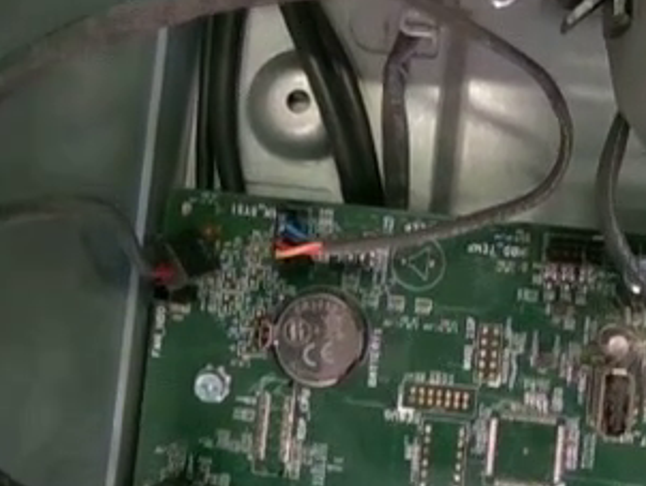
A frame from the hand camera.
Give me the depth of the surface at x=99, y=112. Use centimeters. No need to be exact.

17 centimeters.

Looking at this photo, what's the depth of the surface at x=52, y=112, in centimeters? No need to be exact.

15 centimeters.

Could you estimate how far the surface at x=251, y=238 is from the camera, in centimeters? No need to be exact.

20 centimeters.

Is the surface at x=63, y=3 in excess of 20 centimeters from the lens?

No.

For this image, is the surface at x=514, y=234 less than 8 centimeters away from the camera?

No.

